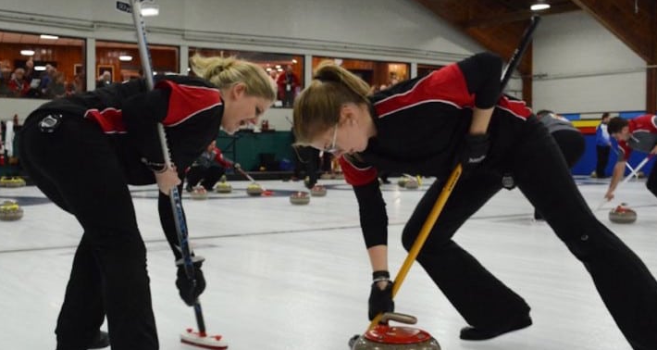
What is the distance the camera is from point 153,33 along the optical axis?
1735cm

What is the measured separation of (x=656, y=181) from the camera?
7.66 metres

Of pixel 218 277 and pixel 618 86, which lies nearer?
pixel 218 277

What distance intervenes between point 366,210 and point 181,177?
2.03ft

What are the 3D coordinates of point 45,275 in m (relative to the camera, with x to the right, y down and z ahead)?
(-1.56, 0.55, 4.33)

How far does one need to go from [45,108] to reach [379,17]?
1893 centimetres

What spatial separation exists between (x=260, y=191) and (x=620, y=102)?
1270 cm

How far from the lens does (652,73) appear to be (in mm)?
19584

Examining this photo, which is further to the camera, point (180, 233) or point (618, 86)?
point (618, 86)

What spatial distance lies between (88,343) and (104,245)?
74 cm

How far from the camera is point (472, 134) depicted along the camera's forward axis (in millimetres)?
2411

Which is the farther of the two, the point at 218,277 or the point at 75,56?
the point at 75,56

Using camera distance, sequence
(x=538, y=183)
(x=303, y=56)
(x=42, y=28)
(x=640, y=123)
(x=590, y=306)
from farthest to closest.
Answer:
(x=303, y=56)
(x=42, y=28)
(x=640, y=123)
(x=590, y=306)
(x=538, y=183)

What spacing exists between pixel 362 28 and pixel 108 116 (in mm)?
18479

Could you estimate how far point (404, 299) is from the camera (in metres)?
3.66

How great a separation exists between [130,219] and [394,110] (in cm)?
84

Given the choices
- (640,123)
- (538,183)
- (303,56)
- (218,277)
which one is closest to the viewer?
(538,183)

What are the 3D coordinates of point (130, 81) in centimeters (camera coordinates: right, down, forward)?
(-63, -30, 249)

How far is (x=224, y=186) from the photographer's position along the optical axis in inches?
468

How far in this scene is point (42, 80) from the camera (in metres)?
16.5

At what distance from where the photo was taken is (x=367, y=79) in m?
21.0

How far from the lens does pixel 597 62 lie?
21.0m

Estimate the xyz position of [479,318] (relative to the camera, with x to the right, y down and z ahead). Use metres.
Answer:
(0.56, 0.53, 2.85)
